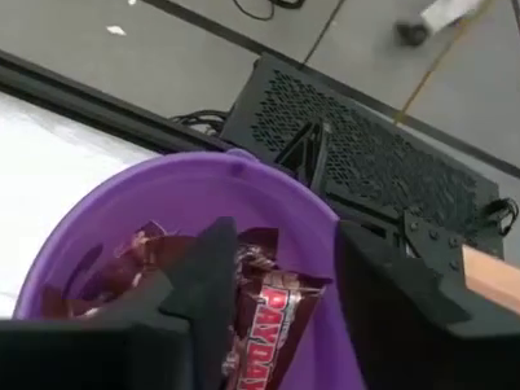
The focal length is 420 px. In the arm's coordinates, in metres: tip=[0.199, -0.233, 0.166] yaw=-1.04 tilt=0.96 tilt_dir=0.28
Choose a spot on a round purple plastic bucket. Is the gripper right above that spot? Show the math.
Round purple plastic bucket: at (79, 249)
Spot straight below the gripper: (166, 343)
Error right in the picture ~ -0.054 m
Error up in the picture ~ 0.017 m
Picture right, in the arm's axes = (cos(yaw), sin(yaw)) = (cos(-1.04), sin(-1.04)) = (0.506, -0.862)
Picture up, in the arm's axes = (-sin(yaw), cos(yaw)) = (0.862, 0.506)
Move = error right * picture right + error up * picture up = -0.054 * (0.506, -0.862) + 0.017 * (0.862, 0.506) = (-0.013, 0.055) m
Goal = tip + move = (0.199, -0.233) + (-0.013, 0.055) = (0.186, -0.178) m
Length of the move = sqrt((-0.013)**2 + 0.055**2) = 0.057 m
Lined up (within 0.02 m)? 0.057 >= 0.02, so no
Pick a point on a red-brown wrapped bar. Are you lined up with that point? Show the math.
Red-brown wrapped bar: at (267, 315)
Spot straight below the gripper: (166, 343)
Error right in the picture ~ 0.027 m
Error up in the picture ~ -0.002 m
Picture right, in the arm's axes = (cos(yaw), sin(yaw)) = (cos(-1.04), sin(-1.04)) = (0.506, -0.862)
Picture up, in the arm's axes = (-sin(yaw), cos(yaw)) = (0.862, 0.506)
Move = error right * picture right + error up * picture up = 0.027 * (0.506, -0.862) + (-0.002) * (0.862, 0.506) = (0.012, -0.024) m
Goal = tip + move = (0.199, -0.233) + (0.012, -0.024) = (0.211, -0.257) m
Length of the move = sqrt(0.012**2 + (-0.024)**2) = 0.027 m
Lined up (within 0.02 m)? 0.027 >= 0.02, so no
